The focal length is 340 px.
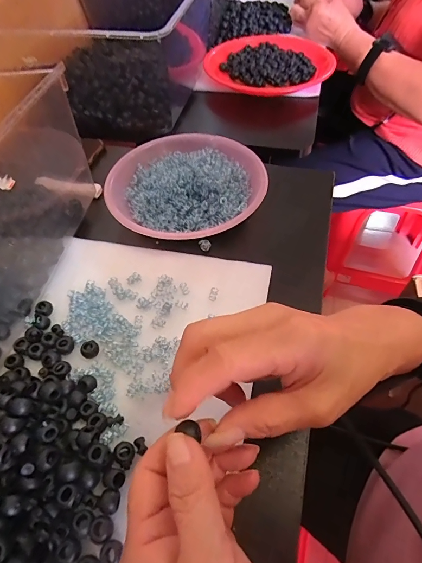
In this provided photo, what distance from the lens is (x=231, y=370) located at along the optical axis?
0.555 feet

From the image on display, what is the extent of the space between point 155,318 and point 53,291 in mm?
112

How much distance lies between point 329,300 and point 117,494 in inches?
44.15

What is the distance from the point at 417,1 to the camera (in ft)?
2.111

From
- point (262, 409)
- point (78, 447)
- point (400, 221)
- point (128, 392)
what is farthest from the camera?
point (400, 221)

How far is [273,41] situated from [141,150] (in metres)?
0.441

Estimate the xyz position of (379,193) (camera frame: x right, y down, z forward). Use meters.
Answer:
(0.397, -0.206, 0.801)

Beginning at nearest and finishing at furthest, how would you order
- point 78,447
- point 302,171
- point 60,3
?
point 78,447
point 302,171
point 60,3

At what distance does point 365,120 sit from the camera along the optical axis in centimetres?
81.6

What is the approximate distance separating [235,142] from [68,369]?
1.114 ft

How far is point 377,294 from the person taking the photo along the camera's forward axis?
1213mm

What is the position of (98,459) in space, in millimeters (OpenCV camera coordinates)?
(-80, 127, 242)

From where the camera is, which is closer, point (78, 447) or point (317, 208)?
point (78, 447)

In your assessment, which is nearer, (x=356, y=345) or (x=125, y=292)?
(x=356, y=345)

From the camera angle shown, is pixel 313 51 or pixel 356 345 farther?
pixel 313 51

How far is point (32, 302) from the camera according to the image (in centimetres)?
33.7

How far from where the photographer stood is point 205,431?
0.200 meters

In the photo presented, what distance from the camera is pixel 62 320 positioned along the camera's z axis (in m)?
0.326

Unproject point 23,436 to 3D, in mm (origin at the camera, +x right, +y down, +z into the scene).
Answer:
(-138, 114, 251)

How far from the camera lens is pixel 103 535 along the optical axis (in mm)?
226

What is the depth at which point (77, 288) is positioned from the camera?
1.143 ft

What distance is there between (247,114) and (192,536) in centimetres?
61.0

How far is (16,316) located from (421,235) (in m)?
1.417
